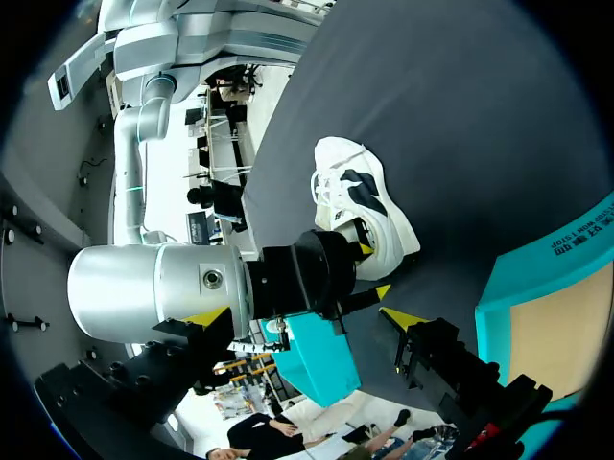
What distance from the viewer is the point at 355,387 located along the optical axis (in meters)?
0.453

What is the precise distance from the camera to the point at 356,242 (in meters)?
0.286

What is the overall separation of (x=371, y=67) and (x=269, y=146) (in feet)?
1.712

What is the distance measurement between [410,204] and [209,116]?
13.927 ft

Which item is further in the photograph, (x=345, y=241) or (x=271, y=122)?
(x=271, y=122)

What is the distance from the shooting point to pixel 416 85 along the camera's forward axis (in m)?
0.216

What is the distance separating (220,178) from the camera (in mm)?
3412

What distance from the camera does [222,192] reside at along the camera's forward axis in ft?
7.177

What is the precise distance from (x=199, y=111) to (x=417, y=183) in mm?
5044

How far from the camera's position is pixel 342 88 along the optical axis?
34.9 centimetres

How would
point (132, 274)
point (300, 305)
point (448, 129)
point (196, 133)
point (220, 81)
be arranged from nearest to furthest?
point (132, 274), point (300, 305), point (448, 129), point (220, 81), point (196, 133)

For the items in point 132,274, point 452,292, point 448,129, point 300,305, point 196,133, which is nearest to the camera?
point 132,274

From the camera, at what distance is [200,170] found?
3.395m

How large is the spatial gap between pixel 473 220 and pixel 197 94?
18.419 feet

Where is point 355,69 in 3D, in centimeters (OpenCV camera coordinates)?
(10.2, -33.8, 30.2)

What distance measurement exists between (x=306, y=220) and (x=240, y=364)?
2.281 m

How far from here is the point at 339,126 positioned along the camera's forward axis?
1.273ft

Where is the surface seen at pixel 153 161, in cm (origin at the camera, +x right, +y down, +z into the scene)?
(-302.5, -145.9, 299.2)

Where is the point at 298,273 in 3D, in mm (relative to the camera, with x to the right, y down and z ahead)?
(-6, 37, 189)

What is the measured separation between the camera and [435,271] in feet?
0.874

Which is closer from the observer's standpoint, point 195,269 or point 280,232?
point 195,269

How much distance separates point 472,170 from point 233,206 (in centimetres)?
243.0

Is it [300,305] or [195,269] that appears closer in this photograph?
[195,269]
